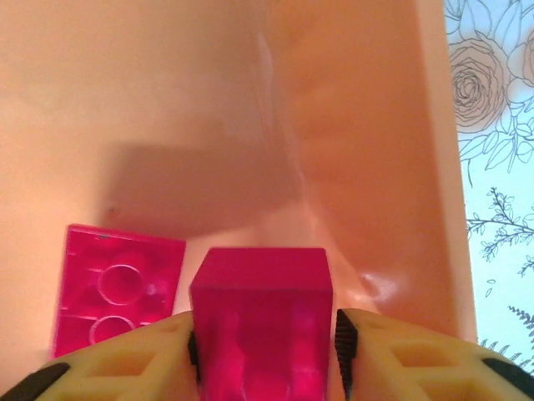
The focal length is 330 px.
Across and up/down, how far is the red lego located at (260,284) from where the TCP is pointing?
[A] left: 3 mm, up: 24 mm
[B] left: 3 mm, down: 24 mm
A
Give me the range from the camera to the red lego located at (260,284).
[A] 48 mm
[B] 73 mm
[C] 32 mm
B
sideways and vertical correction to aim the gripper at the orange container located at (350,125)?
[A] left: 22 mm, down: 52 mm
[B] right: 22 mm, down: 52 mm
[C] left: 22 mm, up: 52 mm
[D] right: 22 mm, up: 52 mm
D
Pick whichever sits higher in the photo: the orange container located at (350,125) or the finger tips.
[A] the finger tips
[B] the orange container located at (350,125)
B
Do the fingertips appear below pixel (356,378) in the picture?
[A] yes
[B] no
B
